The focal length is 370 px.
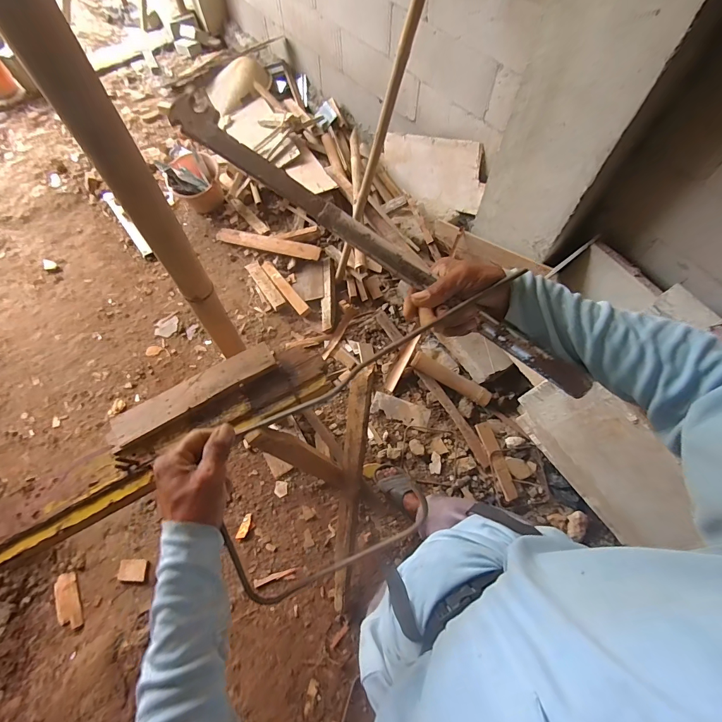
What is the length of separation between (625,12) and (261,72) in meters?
2.055

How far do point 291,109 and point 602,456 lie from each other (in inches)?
98.09

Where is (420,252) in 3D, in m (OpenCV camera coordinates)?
(0.275, -0.504, 1.702)

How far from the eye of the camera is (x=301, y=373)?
753mm

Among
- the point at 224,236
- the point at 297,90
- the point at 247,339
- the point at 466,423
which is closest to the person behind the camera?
the point at 466,423

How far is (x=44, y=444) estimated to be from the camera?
1478 mm

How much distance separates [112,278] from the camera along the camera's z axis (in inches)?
73.64

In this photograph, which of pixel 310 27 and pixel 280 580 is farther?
pixel 310 27

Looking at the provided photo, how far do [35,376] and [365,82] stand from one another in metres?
2.114

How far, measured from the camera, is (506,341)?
1.294ft

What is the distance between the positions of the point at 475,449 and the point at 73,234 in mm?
2350

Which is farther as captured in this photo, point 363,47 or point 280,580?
point 363,47

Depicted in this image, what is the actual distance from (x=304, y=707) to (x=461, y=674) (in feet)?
3.891

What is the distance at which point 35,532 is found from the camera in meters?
0.642

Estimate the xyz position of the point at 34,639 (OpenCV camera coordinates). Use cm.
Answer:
(-105.7, 90.2, 118.7)

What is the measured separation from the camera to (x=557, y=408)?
4.283ft

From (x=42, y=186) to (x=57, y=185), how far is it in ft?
0.343

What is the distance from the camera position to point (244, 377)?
0.722 meters

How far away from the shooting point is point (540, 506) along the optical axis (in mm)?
1402

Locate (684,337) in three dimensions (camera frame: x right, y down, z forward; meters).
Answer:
(0.306, -0.022, 0.347)

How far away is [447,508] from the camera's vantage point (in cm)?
74.8

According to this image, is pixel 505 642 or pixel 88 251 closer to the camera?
pixel 505 642

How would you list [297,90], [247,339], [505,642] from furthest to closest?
1. [297,90]
2. [247,339]
3. [505,642]
